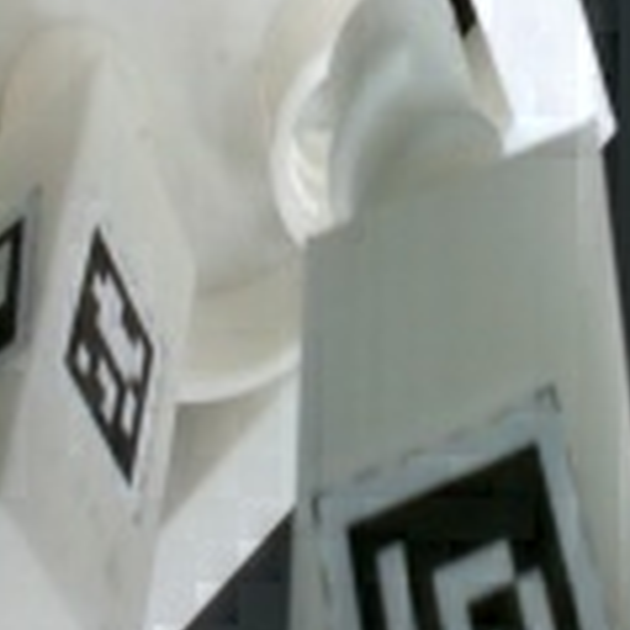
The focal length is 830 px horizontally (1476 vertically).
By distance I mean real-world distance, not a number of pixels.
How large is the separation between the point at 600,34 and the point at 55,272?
0.485 feet

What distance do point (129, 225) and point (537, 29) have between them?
92mm

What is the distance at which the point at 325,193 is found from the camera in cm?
20.8

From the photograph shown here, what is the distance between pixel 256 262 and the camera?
219mm

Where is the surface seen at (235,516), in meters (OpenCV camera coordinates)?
(-0.020, 0.029, 0.222)

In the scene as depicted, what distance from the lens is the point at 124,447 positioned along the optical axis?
158mm

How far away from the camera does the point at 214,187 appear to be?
0.211 metres

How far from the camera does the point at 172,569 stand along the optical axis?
0.224 metres

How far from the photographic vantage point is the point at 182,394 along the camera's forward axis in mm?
206

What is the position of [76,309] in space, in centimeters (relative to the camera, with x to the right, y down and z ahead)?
(-4.1, -0.1, 15.2)

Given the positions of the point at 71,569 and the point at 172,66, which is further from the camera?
the point at 172,66

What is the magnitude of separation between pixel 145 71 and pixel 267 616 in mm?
121

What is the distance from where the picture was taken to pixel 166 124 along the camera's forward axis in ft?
0.669

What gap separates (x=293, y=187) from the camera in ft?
0.642

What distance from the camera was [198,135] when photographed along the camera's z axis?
20.6 cm

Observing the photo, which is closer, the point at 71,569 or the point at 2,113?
the point at 71,569

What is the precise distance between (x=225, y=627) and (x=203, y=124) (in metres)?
0.110

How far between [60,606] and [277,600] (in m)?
0.147

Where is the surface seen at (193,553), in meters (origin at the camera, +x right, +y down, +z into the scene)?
(-0.031, 0.035, 0.223)
